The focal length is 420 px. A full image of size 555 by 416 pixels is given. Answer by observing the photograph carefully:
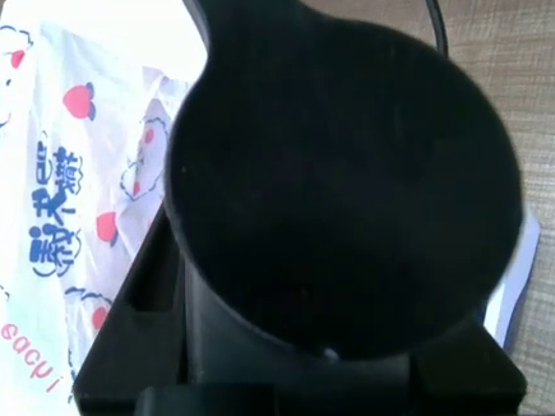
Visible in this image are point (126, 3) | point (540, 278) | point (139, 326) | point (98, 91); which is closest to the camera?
point (139, 326)

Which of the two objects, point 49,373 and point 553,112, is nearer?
point 553,112

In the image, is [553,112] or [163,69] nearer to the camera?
[553,112]

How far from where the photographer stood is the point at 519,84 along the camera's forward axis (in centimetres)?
21.5

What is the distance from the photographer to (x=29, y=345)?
11.54 inches

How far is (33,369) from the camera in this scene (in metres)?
0.29

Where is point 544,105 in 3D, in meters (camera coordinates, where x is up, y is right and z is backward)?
(0.047, 0.122, -0.206)

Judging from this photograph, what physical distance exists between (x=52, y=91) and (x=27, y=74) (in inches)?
0.84

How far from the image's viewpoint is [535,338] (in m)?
0.18

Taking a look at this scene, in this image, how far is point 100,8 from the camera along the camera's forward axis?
267 mm

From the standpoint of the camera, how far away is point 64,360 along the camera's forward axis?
0.31 meters

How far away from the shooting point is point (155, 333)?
0.07m

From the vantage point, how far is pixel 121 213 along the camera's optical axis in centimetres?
34.1

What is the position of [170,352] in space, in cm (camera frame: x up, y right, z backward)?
(-2.6, -1.9, -7.2)

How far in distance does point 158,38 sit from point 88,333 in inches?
9.26

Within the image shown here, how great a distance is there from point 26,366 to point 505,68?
359 millimetres

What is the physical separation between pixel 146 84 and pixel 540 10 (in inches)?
10.59

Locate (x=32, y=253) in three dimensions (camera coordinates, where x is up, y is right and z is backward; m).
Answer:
(-0.034, -0.182, -0.290)

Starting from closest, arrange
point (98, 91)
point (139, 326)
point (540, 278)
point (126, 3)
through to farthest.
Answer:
point (139, 326) → point (540, 278) → point (126, 3) → point (98, 91)

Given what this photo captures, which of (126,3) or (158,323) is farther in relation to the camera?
(126,3)

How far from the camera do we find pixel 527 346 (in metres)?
0.18

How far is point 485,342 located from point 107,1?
11.26 inches

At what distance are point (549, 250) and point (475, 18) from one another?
0.422 ft
